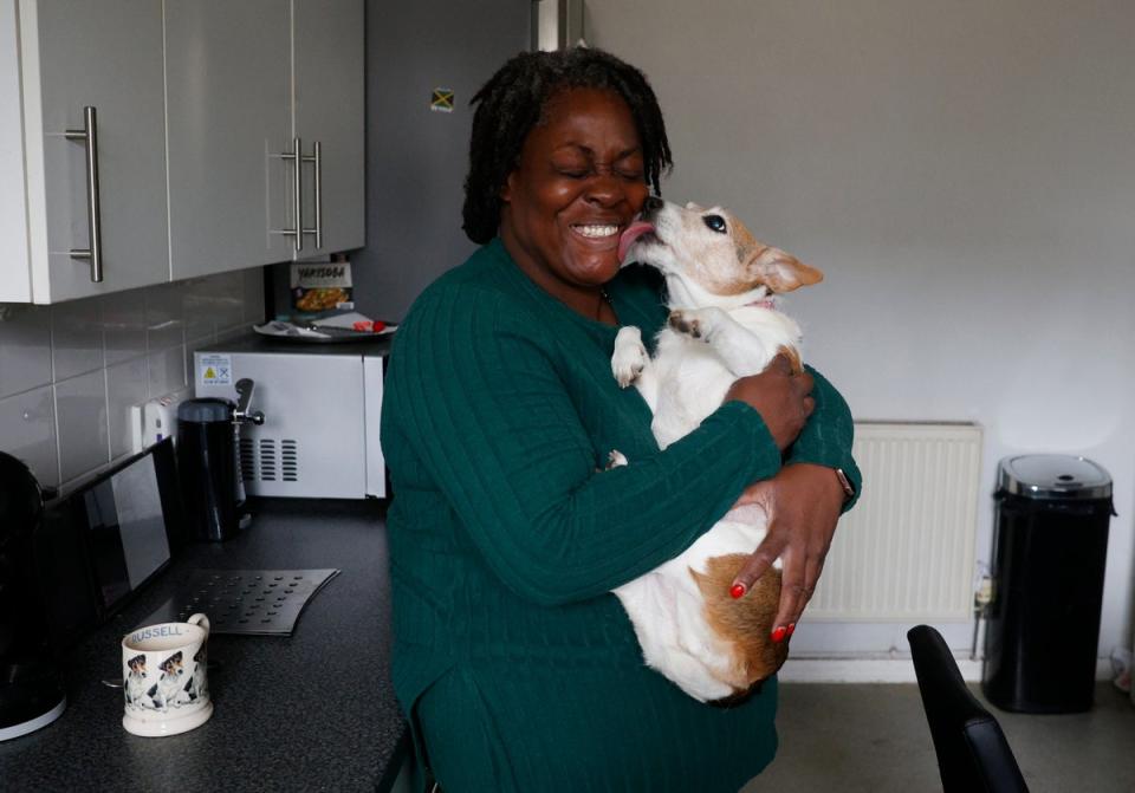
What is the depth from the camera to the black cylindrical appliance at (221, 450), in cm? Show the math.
Edges: (219, 397), (219, 542)
Physical size parallel to the image plane: about 28.0 cm
Size in the image = 542 - 397 = 145 px
Focal length: about 1130 px
Depth = focal length * physical size / size in the image = 1130 * 28.0 / 145 = 218.2 cm
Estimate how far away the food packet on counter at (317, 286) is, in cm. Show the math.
Edges: (290, 286), (353, 286)
Physical size parallel to the image plane: about 16.3 cm
Size in the image = 353 - 290 = 63 px
Depth = focal length * physical size / size in the image = 1130 * 16.3 / 63 = 292.4 cm
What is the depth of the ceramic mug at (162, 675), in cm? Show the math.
Edges: (167, 622), (167, 737)
Physical size parallel to the image plane: about 13.8 cm
Size in the image = 737 - 622 = 115 px
Depth = focal length * physical size / size in the image = 1130 * 13.8 / 115 = 135.6 cm
